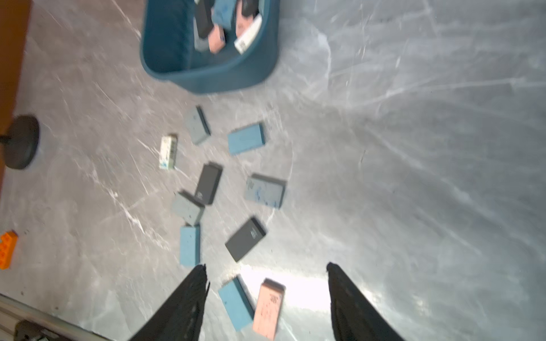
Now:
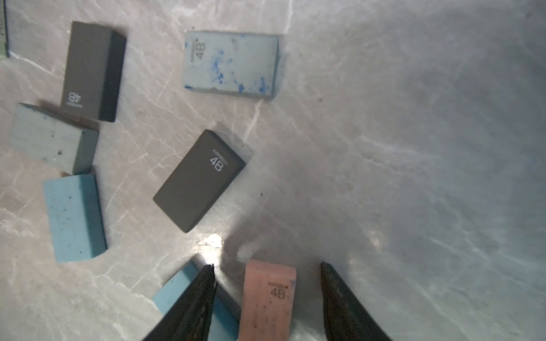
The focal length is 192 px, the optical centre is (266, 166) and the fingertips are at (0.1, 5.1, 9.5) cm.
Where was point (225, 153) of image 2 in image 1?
[257, 230]
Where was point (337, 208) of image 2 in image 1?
[305, 264]
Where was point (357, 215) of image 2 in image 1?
[314, 270]
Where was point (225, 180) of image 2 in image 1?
[256, 241]
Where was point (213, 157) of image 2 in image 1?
[252, 230]
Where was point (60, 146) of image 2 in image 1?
[190, 213]
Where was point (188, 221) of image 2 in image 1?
[237, 257]
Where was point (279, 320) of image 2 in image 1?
[272, 314]
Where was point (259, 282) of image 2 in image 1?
[265, 293]
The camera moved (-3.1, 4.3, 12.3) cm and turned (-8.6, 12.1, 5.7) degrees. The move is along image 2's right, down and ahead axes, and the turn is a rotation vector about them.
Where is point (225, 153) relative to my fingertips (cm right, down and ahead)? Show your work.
In image 1: (257, 230)
Lens distortion: small, but non-square pixels can throw off triangulation
Estimated depth ≈ 9.2 cm
Right of the camera = (x − centre x) × depth ÷ focal length = (225 − 266) × 9.2 ÷ 192 = -2.0 cm
Down from the camera = (y − centre y) × depth ÷ focal length = (153 − 166) × 9.2 ÷ 192 = -0.6 cm
Offset = (right, down, depth) − fingertips = (-2.0, -0.6, 9.2) − (0.1, 5.1, 9.5) = (-2.1, -5.7, -0.3) cm
Between the fingers? no
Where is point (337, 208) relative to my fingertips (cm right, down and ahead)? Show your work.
In image 1: (305, 264)
Lens distortion: small
With the camera's turn undone = (305, 264) rotated by (8.6, -12.1, -5.7) degrees = (270, 226)
Shift in x = 270 − 337 = -67 px
Pixels from centre = 270 − 266 = 4 px
Depth = (focal length × move right − pixels from centre × move ahead) ÷ shift = (192 × (-3.1) − 4 × 12.3) ÷ (-67) = (-595.2 − 49.2) ÷ (-67) = -644.4 ÷ (-67) = 9.6 cm
Right of the camera = (x − centre x) × depth ÷ focal length = (337 − 266) × 9.6 ÷ 192 = 3.6 cm
Down from the camera = (y − centre y) × depth ÷ focal length = (208 − 166) × 9.6 ÷ 192 = 2.1 cm
Offset = (right, down, depth) − fingertips = (3.6, 2.1, 9.6) − (0.1, 5.1, 9.5) = (3.5, -3.0, 0.1) cm
Between the fingers? no
